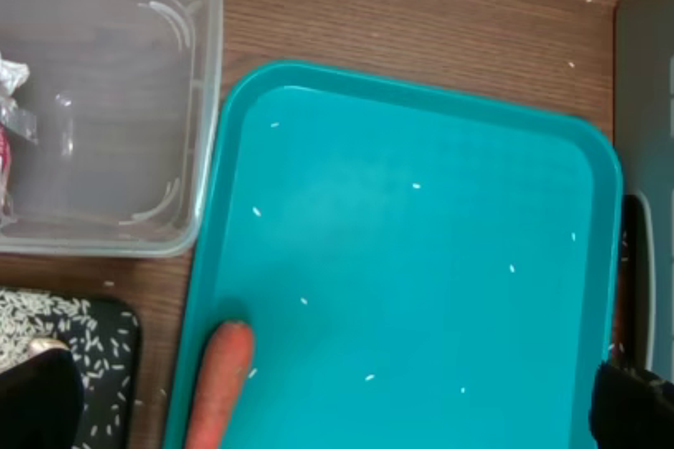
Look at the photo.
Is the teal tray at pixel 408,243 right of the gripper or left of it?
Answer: right
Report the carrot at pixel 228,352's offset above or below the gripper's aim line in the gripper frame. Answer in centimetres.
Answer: 16.3 cm down
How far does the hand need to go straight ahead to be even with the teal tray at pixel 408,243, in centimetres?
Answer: approximately 25.9 cm
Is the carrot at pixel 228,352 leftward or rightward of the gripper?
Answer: left
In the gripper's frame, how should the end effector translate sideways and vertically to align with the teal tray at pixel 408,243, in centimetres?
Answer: 5.0 cm right; 13.2 cm down
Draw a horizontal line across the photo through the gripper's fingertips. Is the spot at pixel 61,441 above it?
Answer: no
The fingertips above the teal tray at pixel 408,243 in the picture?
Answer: no
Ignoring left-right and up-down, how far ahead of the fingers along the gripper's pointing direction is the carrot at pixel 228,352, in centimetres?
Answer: approximately 18.1 cm
